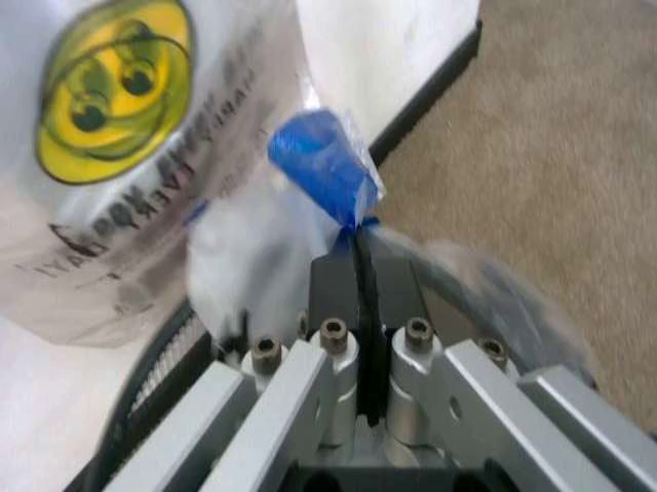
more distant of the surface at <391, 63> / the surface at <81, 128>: The surface at <391, 63>.
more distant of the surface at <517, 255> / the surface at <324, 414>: The surface at <517, 255>.
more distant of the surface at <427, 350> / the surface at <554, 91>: The surface at <554, 91>.
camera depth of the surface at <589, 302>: 46.2 centimeters.
